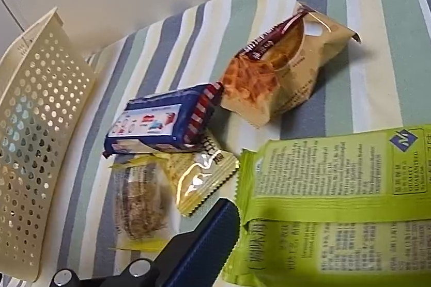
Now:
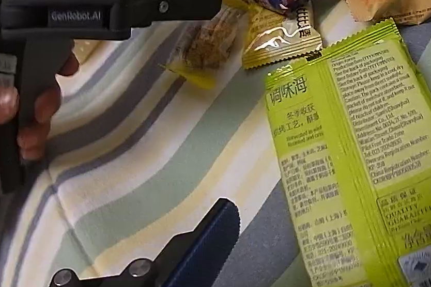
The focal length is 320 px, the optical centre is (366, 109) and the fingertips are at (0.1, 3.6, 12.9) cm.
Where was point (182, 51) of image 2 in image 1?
[123, 228]
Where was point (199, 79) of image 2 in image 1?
[152, 244]
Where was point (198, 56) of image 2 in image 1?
[140, 225]
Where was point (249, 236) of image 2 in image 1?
out of view
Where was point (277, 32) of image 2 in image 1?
[195, 169]
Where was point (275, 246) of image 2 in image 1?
out of view
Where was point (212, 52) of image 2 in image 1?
[150, 215]
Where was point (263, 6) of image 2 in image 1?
[169, 152]
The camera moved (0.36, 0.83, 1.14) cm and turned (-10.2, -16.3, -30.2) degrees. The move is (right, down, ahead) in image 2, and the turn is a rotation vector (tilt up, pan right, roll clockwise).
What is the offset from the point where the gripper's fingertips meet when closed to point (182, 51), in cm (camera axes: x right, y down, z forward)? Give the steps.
In image 1: (123, 228)
Lens distortion: too large to triangulate
Estimated depth: about 18.9 cm
Right of the camera: about -12.5 cm
Down from the camera: about -3.9 cm
From the fingertips = (right, down, depth) - fingertips = (-12.5, -3.9, 18.9) - (0.1, 3.6, 12.9) = (-12.6, -7.5, 6.0) cm
Would closing now pinch that exact spot? no
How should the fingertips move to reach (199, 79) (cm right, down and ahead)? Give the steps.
In image 1: (152, 244)
Lens distortion: too large to triangulate
Estimated depth: about 18.9 cm
Right of the camera: about -11.0 cm
Down from the camera: about -2.0 cm
From the fingertips = (right, down, depth) - fingertips = (-11.0, -2.0, 18.9) - (0.1, 3.6, 12.9) = (-11.1, -5.6, 6.0) cm
Would closing now pinch that exact spot? no
